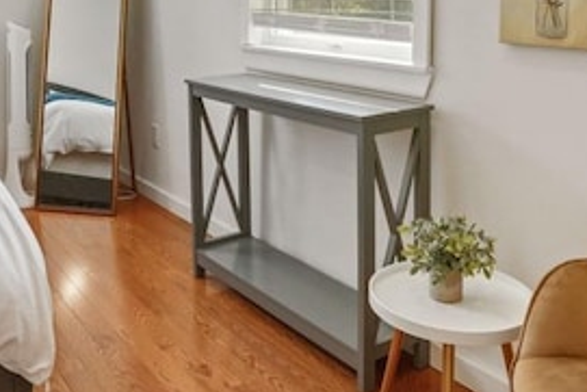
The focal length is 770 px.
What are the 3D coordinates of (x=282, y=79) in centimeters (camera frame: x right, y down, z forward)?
(-5, -48, 318)

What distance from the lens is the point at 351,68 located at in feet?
9.25

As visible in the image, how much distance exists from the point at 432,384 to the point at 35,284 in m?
1.27

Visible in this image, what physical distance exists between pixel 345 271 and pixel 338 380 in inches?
21.5

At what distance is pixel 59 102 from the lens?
432 cm

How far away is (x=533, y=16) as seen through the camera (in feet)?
7.04

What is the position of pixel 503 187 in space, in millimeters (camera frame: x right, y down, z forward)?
(594, -29, 2311)

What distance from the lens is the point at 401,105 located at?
2562mm

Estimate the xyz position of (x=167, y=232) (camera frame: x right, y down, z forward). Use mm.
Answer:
(-647, 186, 3935)

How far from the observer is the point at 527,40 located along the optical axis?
216 centimetres

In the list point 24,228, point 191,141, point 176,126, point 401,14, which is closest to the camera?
point 24,228

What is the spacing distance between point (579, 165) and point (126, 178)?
321 cm

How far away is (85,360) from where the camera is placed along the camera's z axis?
2.53m

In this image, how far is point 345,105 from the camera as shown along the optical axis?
254 centimetres

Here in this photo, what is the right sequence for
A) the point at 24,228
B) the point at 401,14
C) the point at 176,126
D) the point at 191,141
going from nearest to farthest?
the point at 24,228 < the point at 401,14 < the point at 191,141 < the point at 176,126

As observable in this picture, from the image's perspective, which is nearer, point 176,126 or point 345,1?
point 345,1

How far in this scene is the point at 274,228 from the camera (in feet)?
11.0

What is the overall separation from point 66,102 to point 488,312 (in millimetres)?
3057

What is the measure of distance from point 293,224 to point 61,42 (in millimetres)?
1975

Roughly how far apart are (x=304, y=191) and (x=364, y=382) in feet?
3.09

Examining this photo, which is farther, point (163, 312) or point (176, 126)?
point (176, 126)

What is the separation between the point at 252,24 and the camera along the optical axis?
3416mm

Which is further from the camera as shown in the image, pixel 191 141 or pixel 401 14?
pixel 191 141
